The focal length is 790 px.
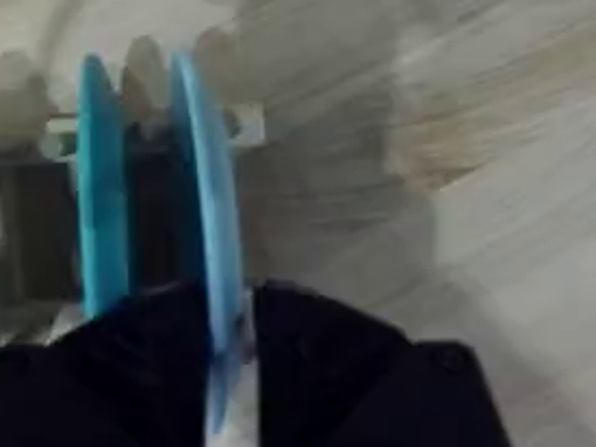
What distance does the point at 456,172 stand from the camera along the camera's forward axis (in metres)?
0.307

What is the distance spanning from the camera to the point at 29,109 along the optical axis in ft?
0.955

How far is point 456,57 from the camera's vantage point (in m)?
0.302

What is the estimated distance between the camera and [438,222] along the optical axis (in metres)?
0.309

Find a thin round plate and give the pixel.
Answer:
[206,200]

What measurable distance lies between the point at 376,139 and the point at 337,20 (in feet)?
0.152

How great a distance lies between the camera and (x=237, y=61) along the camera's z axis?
296 mm

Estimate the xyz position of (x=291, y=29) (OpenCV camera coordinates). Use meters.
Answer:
(-0.003, -0.072, 0.296)

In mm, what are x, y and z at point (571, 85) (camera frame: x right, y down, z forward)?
(101, -51, 307)

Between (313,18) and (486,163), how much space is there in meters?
0.085

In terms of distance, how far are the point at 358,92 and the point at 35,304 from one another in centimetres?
14.7

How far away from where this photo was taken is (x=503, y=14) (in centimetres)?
30.2

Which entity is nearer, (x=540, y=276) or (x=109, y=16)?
(x=109, y=16)

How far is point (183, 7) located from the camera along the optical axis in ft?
0.958

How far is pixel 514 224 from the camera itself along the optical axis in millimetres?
311

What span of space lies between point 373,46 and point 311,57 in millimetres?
24
